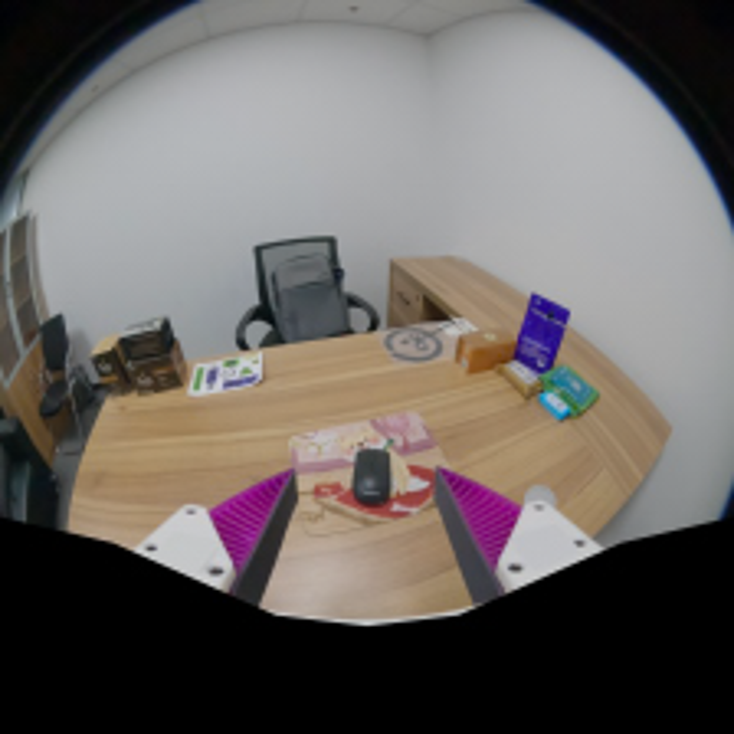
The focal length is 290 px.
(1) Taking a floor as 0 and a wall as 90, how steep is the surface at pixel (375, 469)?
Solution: about 9 deg
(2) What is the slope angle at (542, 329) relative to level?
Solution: about 84 deg
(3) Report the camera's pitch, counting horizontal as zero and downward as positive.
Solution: about 37 deg
